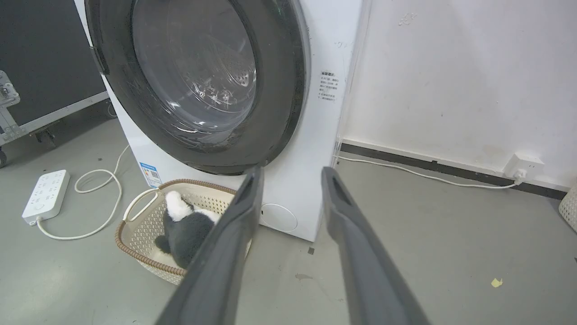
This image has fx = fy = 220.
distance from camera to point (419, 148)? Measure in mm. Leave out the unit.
915
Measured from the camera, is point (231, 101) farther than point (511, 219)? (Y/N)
N
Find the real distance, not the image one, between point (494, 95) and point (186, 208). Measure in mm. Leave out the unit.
1041
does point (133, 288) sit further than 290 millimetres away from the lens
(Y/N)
Y
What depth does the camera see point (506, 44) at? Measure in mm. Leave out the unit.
644
